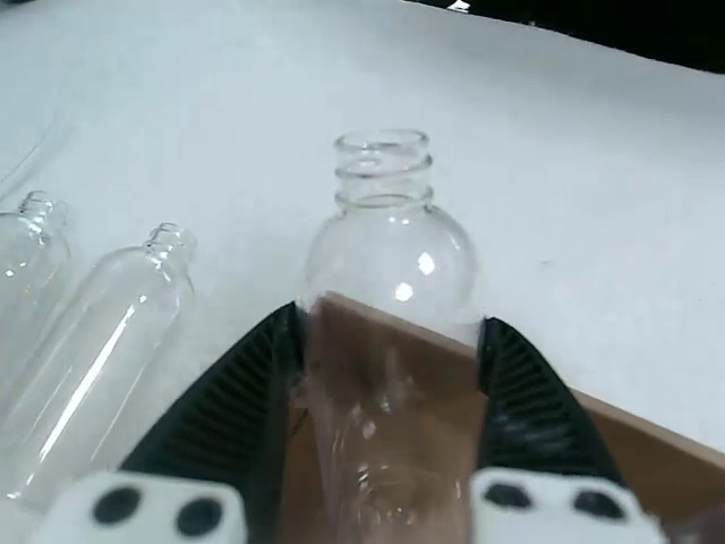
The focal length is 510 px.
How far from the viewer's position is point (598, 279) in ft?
0.741

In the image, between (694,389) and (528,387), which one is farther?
(694,389)

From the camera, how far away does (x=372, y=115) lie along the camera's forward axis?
309 millimetres

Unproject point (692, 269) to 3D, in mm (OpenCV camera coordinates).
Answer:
(143, -2, 228)

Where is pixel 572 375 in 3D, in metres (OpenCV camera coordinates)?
(0.077, 0.040, 0.197)

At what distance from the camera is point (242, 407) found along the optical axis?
0.100 m

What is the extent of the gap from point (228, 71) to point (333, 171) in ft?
0.431

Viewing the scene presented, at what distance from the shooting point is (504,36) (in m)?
0.364

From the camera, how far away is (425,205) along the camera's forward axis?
0.826 feet

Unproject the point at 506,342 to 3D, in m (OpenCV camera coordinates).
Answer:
(0.034, 0.018, 0.128)

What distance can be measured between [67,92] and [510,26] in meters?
0.309

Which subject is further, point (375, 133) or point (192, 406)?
point (375, 133)

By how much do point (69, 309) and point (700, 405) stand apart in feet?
0.844

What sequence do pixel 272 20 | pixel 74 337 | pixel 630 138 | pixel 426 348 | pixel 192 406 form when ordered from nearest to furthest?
pixel 192 406 < pixel 426 348 < pixel 74 337 < pixel 630 138 < pixel 272 20

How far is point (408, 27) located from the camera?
1.238 feet

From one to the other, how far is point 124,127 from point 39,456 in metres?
0.201

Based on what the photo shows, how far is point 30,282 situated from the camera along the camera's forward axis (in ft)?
0.768

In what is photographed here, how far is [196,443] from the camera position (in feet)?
0.289

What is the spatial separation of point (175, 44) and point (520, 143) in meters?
0.260

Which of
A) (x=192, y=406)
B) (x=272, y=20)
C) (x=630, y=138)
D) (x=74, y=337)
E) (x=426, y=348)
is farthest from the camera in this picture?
(x=272, y=20)

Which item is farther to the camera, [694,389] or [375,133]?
[375,133]

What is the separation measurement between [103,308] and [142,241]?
3.9cm

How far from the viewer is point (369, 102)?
1.043 ft
